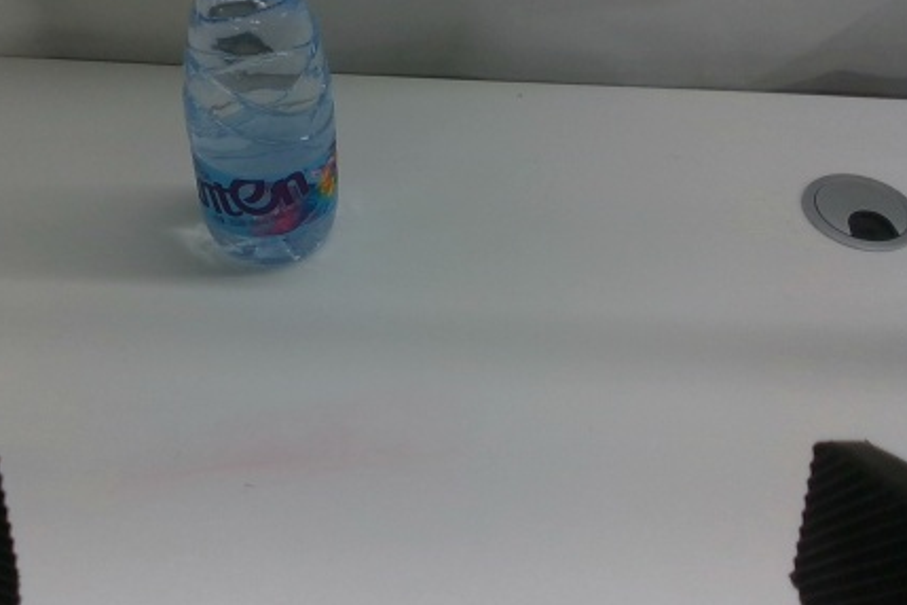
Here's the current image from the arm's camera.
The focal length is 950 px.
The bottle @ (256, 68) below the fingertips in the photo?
No

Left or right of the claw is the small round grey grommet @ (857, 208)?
Right

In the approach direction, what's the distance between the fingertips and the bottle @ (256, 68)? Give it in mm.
~289 millimeters

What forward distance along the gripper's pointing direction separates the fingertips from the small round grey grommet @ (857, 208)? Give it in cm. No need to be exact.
~37 centimeters

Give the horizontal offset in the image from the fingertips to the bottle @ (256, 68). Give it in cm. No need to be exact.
5 centimeters left

